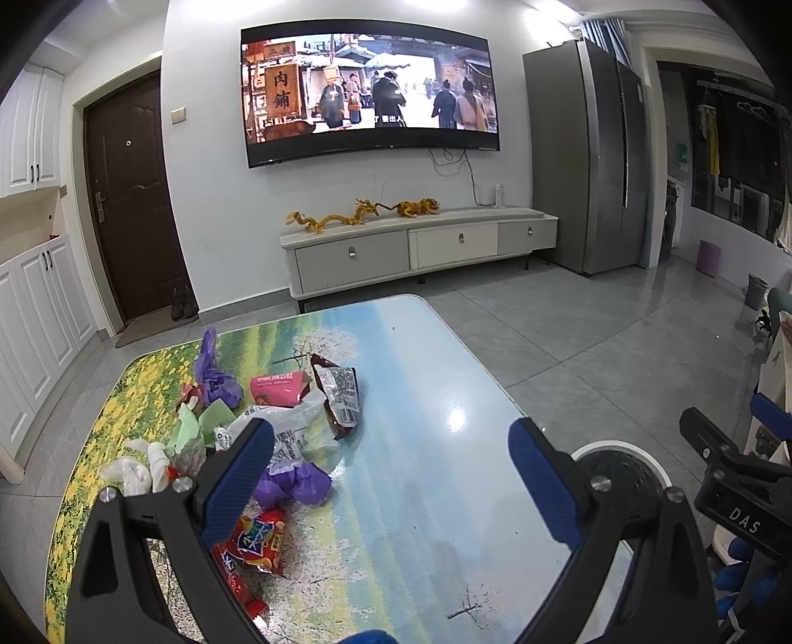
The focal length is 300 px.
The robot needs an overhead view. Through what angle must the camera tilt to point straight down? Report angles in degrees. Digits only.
61
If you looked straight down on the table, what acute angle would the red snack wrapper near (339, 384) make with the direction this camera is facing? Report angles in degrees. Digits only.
21
